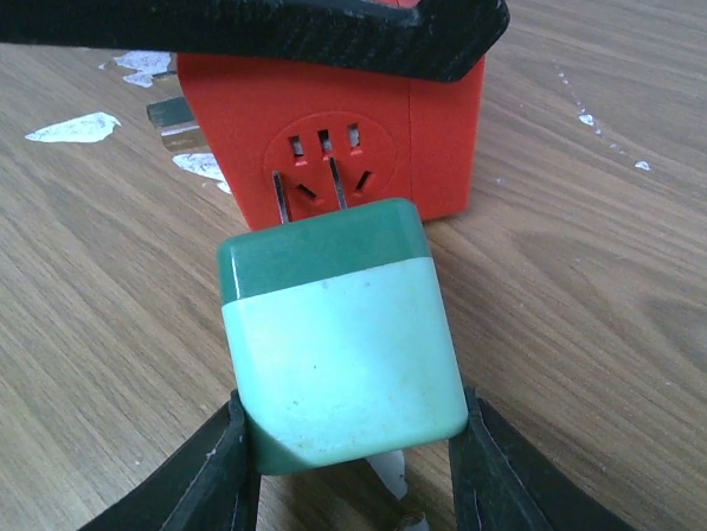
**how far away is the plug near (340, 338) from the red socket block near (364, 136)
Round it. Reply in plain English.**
2 in or so.

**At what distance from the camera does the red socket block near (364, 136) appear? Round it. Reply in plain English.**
The red socket block near (364, 136) sits about 4 in away.

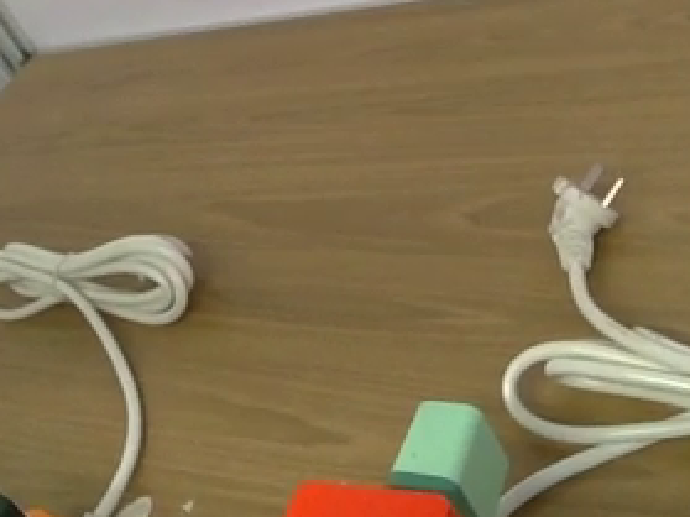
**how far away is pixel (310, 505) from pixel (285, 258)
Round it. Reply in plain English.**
10 in or so.

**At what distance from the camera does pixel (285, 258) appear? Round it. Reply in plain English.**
Pixel (285, 258) sits about 23 in away.

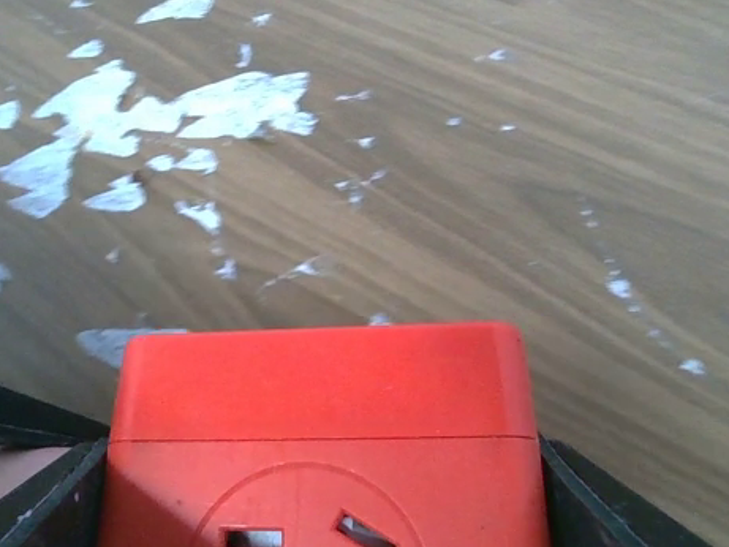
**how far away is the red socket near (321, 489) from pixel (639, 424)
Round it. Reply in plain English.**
4 in or so.

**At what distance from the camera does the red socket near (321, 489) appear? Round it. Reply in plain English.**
The red socket near (321, 489) sits about 3 in away.

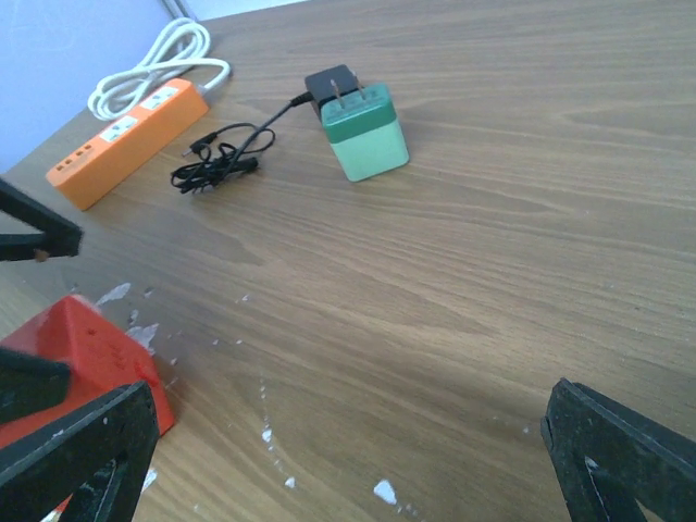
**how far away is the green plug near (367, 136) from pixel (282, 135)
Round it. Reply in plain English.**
5 in or so.

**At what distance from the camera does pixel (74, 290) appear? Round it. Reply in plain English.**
Pixel (74, 290) sits about 12 in away.

